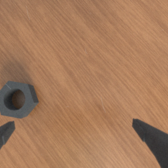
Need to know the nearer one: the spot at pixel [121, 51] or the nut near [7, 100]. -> the nut near [7, 100]
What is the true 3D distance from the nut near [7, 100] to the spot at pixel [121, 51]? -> 15.1 cm
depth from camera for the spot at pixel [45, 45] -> 17.9 cm
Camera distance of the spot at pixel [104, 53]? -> 18.2 cm
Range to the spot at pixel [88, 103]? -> 17.4 cm
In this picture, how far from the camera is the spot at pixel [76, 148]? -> 16.8 cm
